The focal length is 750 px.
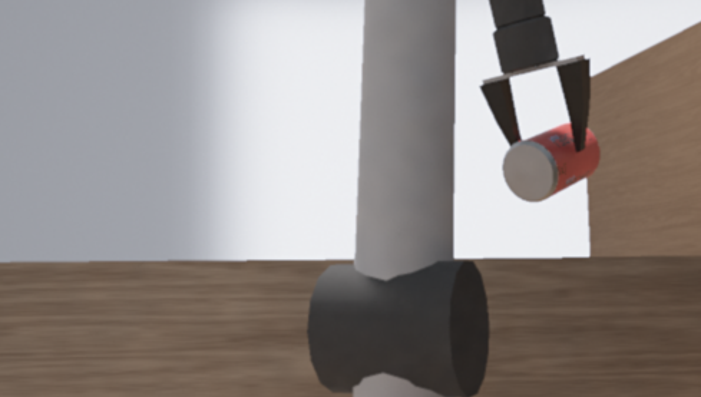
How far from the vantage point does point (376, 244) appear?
0.424 metres

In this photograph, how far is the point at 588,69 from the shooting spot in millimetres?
833

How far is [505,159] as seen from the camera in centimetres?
87.1

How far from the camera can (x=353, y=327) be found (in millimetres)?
408

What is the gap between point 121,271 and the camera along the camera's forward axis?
62.4 centimetres

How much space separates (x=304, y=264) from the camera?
644mm

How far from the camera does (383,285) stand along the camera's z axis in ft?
1.354

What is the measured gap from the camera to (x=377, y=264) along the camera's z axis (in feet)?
1.380

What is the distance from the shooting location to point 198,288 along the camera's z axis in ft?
2.067
